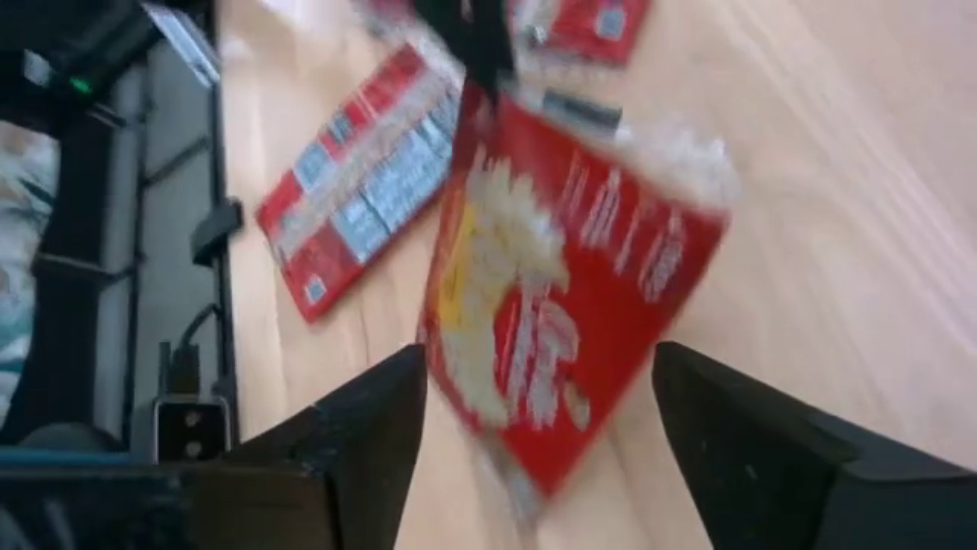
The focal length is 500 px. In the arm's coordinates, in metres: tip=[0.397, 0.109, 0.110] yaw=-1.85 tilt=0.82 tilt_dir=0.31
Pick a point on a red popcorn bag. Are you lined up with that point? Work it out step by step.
Red popcorn bag: pixel (364, 177)
Going straight down, the gripper lands at: (605, 381)
Offset right in the picture ~ -0.154 m
Offset up in the picture ~ 0.130 m
Picture right, in the arm's axes = (cos(yaw), sin(yaw)) = (cos(-1.85), sin(-1.85)) = (-0.276, -0.961)
Picture up, in the arm's axes = (-sin(yaw), cos(yaw)) = (0.961, -0.276)
Move = offset right * picture right + offset up * picture up = -0.154 * (-0.276, -0.961) + 0.130 * (0.961, -0.276) = (0.167, 0.112) m
New position = tip + move = (0.397, 0.109) + (0.167, 0.112) = (0.564, 0.221) m
Distance to move = sqrt(0.167**2 + 0.112**2) = 0.201 m
Lined up (within 0.02 m)? 0.201 >= 0.02, so no
